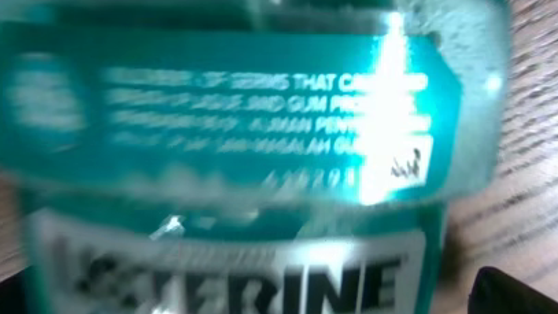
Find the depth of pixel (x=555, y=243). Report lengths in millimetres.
About 100 millimeters.
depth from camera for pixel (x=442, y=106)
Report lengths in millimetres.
About 64 millimeters.
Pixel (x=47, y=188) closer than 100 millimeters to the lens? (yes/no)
Yes.
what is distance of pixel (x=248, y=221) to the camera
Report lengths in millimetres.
About 60 millimeters.
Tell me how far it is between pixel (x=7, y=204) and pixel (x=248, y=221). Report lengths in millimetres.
About 71 millimeters.
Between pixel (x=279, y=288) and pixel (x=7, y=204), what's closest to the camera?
Pixel (x=279, y=288).
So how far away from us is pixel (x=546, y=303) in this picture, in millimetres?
About 78 millimeters.
